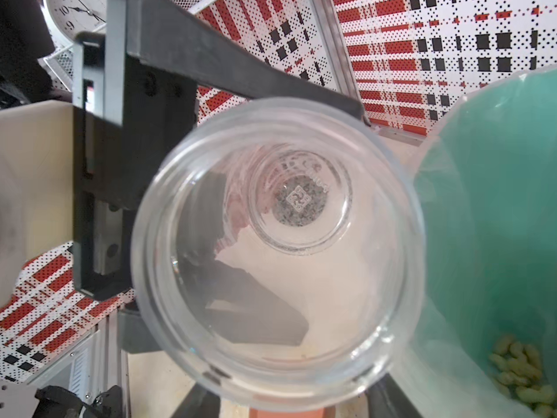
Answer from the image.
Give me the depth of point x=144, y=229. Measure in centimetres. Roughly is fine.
I'd estimate 8 centimeters.

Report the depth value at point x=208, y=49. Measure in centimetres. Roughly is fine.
I'd estimate 10 centimeters.

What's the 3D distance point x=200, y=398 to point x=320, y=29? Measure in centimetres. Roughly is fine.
It comes to 76 centimeters.

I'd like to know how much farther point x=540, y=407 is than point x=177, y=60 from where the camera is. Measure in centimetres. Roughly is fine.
14 centimeters, approximately.

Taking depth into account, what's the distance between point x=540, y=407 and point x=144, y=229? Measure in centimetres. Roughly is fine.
34 centimeters or so.

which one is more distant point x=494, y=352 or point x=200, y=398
The more distant is point x=494, y=352.

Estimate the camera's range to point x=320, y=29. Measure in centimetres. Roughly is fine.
Approximately 69 centimeters.

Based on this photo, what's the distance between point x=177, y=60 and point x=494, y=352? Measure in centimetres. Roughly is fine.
Roughly 36 centimeters in a straight line.

